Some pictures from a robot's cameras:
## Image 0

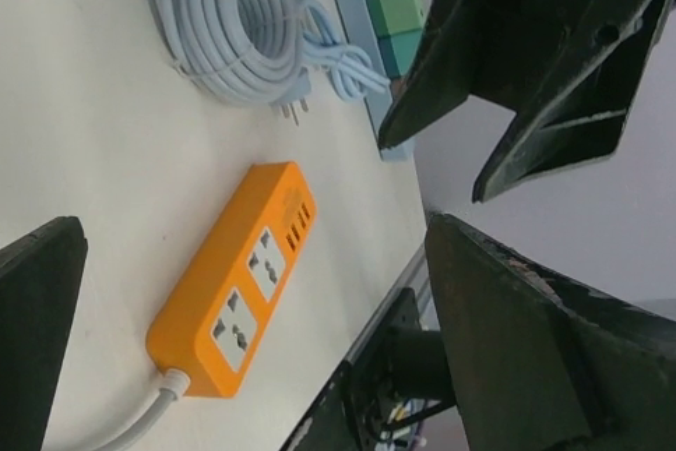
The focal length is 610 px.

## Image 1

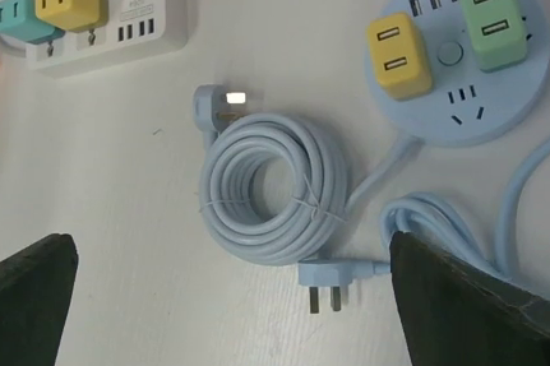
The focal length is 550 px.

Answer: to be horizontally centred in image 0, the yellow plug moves right.
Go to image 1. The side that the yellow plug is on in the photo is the right.
